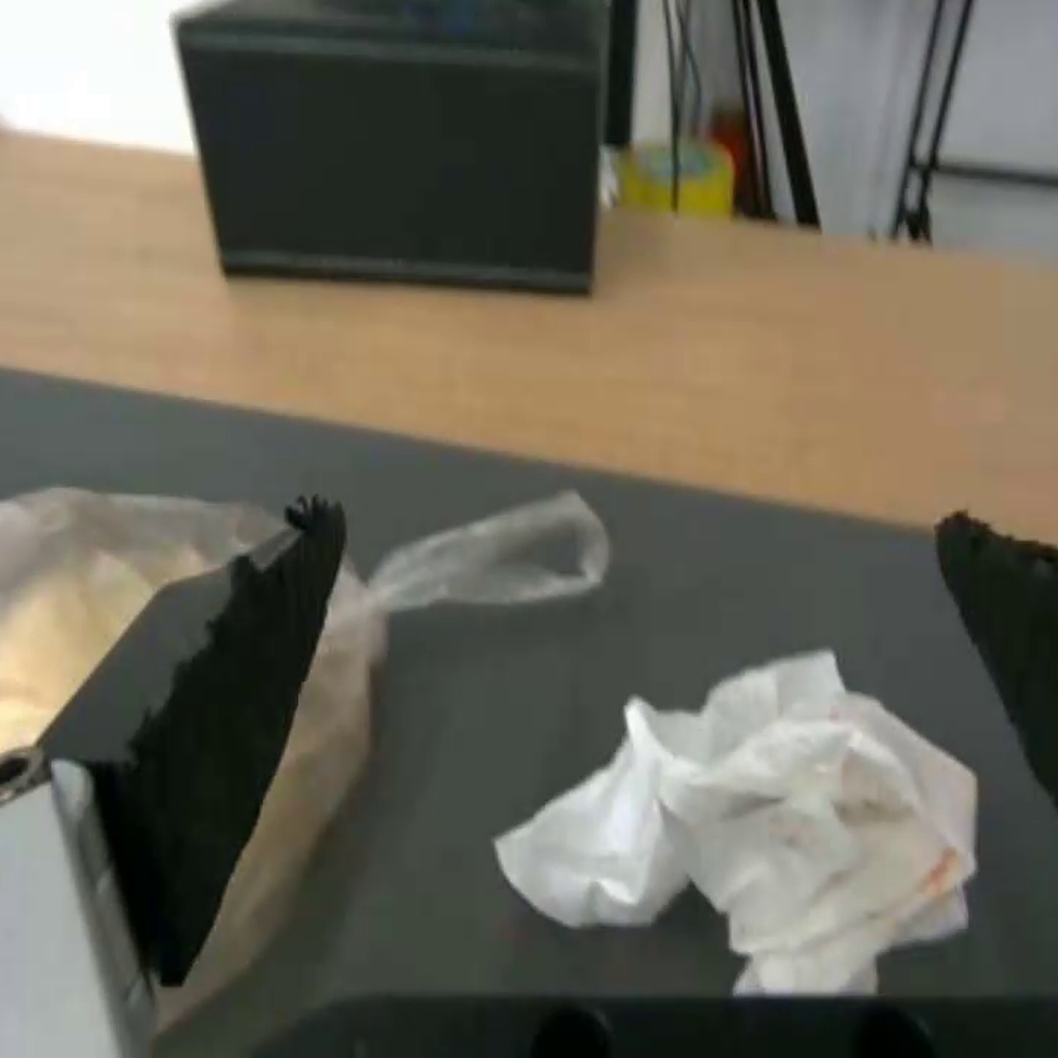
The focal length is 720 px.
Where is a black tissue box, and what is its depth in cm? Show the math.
Pixel: (397, 137)
Endpoints: (197, 147), (598, 147)
Span in the image = 598 - 197 = 401 px
True span: about 19.7 cm
Depth = focal length * true span / span in the image = 720 * 19.7 / 401 = 35.4 cm
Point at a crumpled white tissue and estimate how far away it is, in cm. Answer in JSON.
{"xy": [772, 814], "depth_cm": 14.2}
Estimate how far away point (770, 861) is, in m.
0.143
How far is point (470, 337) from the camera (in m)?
0.348
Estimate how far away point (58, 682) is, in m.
0.140
